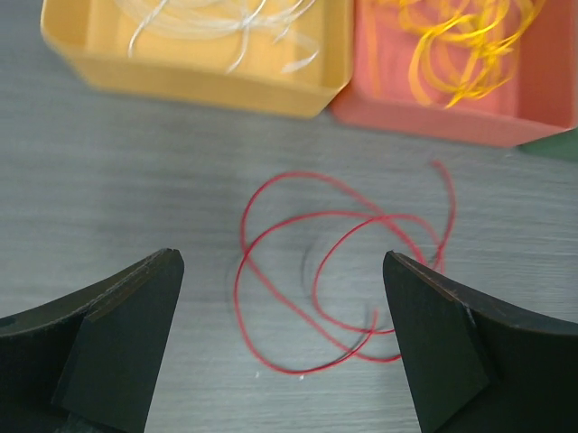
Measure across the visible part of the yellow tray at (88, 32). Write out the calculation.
True size: about 17.7 cm
Edge pixels: (64, 58), (351, 58)
Apparent size = 351 - 64 = 287 px
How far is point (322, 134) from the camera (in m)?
0.29
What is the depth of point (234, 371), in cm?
26.2
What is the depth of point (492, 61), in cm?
31.7
